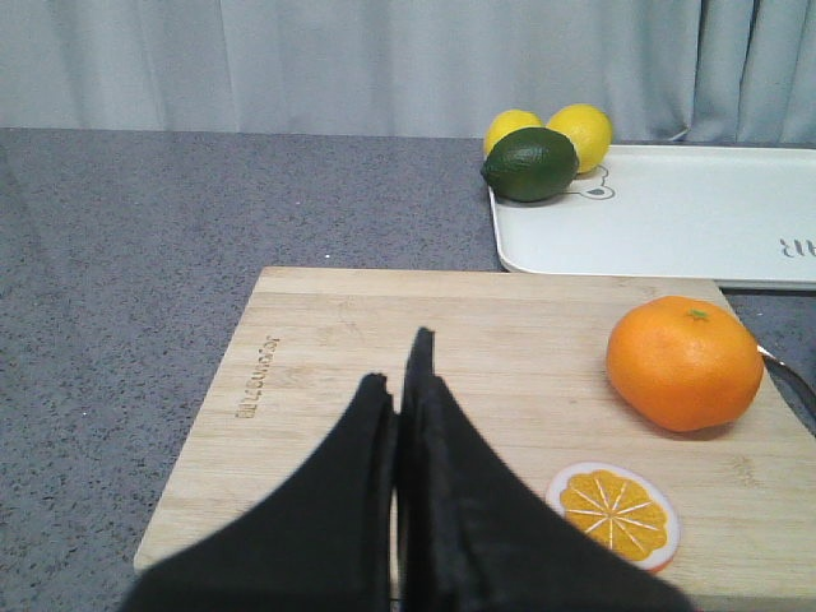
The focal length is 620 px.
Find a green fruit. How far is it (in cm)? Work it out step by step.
Pixel: (531, 165)
Endpoints: (486, 179), (574, 149)
Size in the image = √((574 − 486)² + (179 − 149)²) = 93 px
True size ≈ 8.2 cm
Depth = focal length × true size ÷ size in the image = 620 × 8.2 ÷ 93 = 54.7 cm
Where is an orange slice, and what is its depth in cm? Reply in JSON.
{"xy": [610, 502], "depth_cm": 28.9}
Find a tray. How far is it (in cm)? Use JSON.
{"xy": [721, 213], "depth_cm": 57.6}
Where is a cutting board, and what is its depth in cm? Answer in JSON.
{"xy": [519, 337], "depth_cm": 39.7}
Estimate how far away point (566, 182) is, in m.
0.575
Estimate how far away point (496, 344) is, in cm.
39.1
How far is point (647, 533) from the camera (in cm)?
27.6
